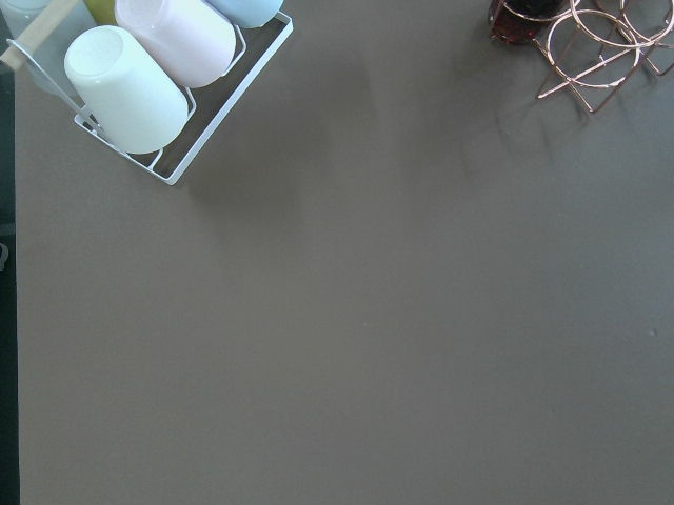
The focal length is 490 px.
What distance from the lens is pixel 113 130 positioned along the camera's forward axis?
40.8cm

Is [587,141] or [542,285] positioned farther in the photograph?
[587,141]

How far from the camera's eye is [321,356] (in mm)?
462

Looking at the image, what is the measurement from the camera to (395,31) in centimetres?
54.5

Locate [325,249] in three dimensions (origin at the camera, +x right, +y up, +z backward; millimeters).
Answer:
(-12, 5, -487)

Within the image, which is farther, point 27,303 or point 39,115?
point 39,115

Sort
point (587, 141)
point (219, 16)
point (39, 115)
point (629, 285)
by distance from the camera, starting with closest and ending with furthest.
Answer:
point (219, 16), point (629, 285), point (587, 141), point (39, 115)

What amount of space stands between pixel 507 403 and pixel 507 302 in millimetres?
93

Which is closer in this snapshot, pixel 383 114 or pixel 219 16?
pixel 219 16

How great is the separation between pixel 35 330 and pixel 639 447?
1.884ft

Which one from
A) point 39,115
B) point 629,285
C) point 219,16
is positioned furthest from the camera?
point 39,115

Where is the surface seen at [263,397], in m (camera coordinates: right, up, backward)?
(-0.069, -0.132, -0.456)

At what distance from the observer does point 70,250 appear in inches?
19.61

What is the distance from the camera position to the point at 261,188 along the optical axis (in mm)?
506

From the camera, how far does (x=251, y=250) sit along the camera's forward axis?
490 mm

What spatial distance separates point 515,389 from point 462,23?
394mm

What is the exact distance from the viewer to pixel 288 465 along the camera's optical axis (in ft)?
1.444

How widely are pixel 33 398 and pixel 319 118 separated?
1.297 ft

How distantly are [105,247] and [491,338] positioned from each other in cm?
39.1

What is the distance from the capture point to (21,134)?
53.3 cm

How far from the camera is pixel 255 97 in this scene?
0.532 metres

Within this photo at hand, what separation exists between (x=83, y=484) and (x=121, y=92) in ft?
1.139

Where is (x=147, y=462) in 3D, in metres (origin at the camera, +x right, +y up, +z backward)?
(-0.173, -0.189, -0.446)
